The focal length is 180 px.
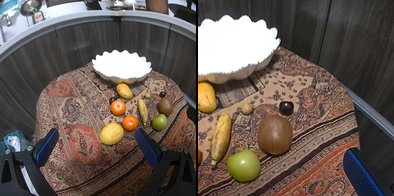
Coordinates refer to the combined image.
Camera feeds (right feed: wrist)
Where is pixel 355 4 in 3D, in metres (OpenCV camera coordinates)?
(0.145, -0.212, 0.365)

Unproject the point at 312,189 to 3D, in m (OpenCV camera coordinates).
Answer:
(0.029, 0.136, 0.246)

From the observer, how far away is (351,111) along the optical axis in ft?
1.26

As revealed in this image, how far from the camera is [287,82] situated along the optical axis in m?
0.41

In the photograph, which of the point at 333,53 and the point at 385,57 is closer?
the point at 385,57

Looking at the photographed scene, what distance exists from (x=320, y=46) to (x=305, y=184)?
378mm

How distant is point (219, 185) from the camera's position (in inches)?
9.13

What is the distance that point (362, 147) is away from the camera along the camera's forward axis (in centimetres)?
54.3

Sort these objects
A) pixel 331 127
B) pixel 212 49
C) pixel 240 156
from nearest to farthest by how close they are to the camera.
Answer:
pixel 240 156, pixel 331 127, pixel 212 49

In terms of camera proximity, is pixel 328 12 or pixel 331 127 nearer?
pixel 331 127

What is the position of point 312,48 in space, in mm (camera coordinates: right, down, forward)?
(53, -146, 526)

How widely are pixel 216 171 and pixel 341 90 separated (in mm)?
315

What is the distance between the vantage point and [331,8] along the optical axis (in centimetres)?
41.7

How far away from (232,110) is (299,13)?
1.138ft

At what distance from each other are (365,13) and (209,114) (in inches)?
15.68

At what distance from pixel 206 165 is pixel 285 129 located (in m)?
0.14

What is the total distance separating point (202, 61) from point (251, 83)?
0.524ft

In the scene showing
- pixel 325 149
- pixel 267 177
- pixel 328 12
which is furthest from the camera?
pixel 328 12

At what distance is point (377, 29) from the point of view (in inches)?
13.97

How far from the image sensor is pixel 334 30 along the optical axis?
44.6 centimetres

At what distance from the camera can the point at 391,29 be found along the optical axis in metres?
0.33

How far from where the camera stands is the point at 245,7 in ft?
2.16

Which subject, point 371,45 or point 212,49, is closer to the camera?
point 371,45
